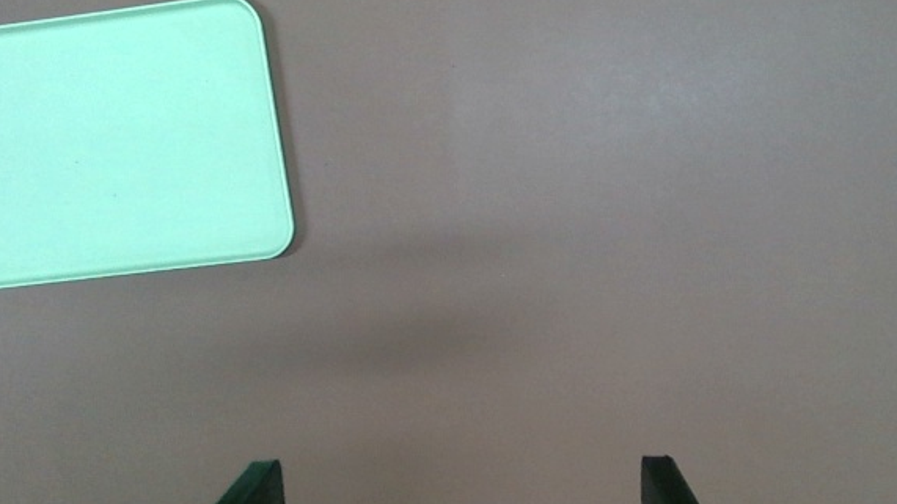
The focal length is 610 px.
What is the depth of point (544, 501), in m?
0.663
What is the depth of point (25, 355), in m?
0.674
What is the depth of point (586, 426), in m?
0.647
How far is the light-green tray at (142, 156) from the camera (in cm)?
62.2
